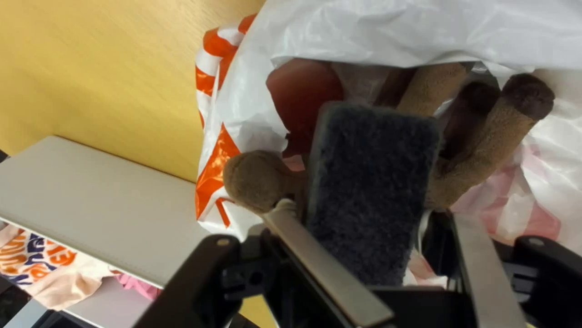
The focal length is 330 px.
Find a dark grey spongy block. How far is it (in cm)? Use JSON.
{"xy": [374, 147], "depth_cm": 13.4}
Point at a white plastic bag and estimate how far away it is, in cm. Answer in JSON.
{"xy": [520, 34], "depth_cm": 15.4}
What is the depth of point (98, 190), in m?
0.467
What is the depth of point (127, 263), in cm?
38.8
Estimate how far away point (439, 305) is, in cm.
8.7
